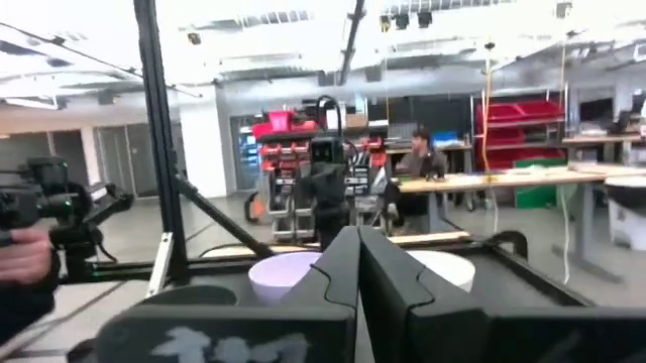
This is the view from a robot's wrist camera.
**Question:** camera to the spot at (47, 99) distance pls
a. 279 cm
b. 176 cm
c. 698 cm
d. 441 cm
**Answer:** d. 441 cm

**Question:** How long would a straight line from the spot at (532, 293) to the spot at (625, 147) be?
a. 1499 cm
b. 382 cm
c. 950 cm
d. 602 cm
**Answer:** b. 382 cm

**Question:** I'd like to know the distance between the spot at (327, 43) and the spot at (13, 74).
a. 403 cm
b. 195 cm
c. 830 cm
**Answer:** a. 403 cm

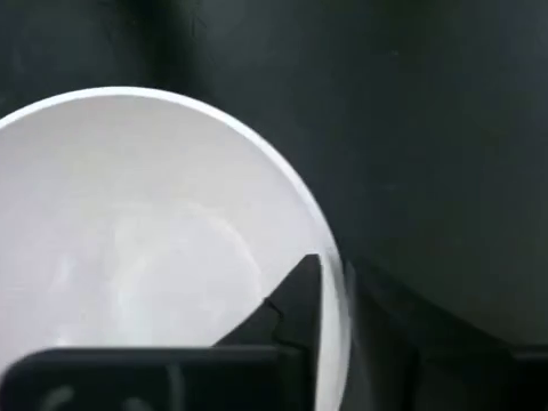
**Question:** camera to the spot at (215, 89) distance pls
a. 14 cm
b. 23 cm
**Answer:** b. 23 cm

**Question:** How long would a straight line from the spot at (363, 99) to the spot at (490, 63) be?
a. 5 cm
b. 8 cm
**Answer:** b. 8 cm

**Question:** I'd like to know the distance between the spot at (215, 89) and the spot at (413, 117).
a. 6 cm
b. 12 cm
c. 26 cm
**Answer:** b. 12 cm

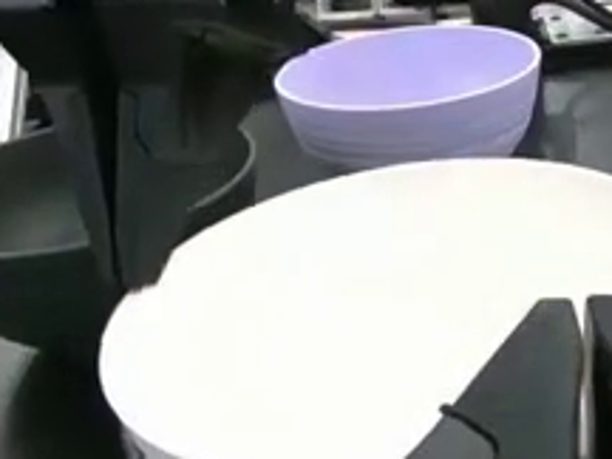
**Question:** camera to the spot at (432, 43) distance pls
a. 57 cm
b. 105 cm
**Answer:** a. 57 cm

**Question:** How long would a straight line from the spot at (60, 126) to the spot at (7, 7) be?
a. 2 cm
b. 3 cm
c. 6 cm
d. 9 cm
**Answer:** b. 3 cm

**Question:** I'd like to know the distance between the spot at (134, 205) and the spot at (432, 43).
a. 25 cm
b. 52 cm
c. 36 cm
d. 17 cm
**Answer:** c. 36 cm

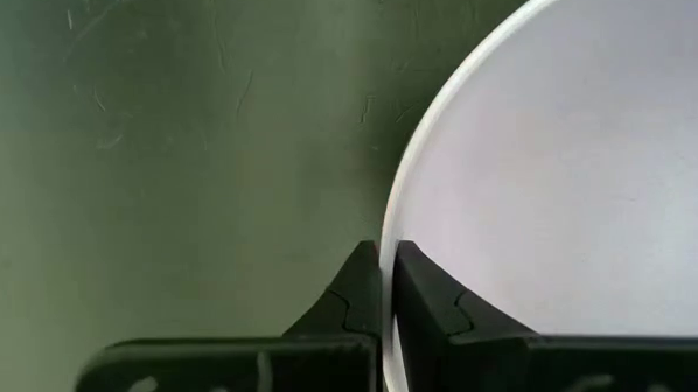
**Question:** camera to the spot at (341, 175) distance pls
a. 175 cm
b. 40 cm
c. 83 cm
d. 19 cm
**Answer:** d. 19 cm

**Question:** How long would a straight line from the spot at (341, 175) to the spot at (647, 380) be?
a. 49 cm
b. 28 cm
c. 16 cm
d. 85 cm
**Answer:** c. 16 cm

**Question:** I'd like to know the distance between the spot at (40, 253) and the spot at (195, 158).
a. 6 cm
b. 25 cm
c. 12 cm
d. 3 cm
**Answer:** c. 12 cm

